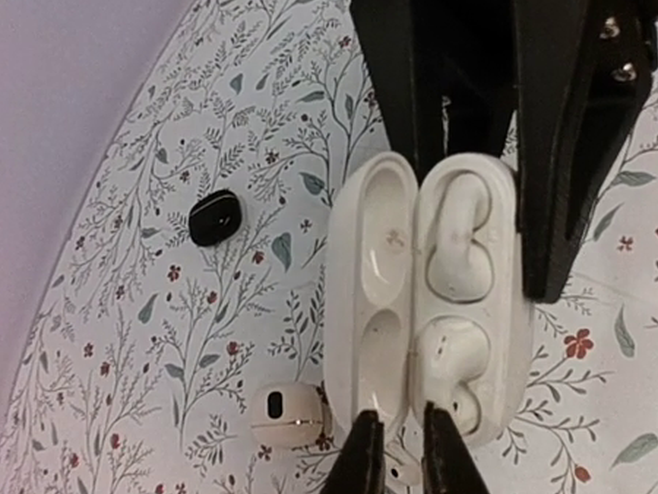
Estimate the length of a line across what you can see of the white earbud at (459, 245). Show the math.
Actual size: about 2.6 cm
Edges: (459, 176), (459, 301)
Size in the image = 301 - 176 = 125 px
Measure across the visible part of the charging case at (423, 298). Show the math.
Actual size: about 4.3 cm
Edges: (327, 295), (528, 302)
Size in the image = sqrt((528 - 327)^2 + (302 - 295)^2) = 201 px
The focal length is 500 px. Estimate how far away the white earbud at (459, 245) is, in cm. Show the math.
Depth = focal length * actual size / size in the image = 500 * 2.6 / 125 = 10.4 cm
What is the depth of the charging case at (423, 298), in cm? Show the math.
Depth = focal length * actual size / size in the image = 500 * 4.3 / 201 = 10.7 cm
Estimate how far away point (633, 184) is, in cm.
30.6
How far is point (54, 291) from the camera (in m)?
0.490
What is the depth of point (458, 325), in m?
0.100
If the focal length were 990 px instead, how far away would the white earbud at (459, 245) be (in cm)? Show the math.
Depth = focal length * actual size / size in the image = 990 * 2.6 / 125 = 20.6 cm
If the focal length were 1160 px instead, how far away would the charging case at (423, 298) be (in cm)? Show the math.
Depth = focal length * actual size / size in the image = 1160 * 4.3 / 201 = 24.8 cm
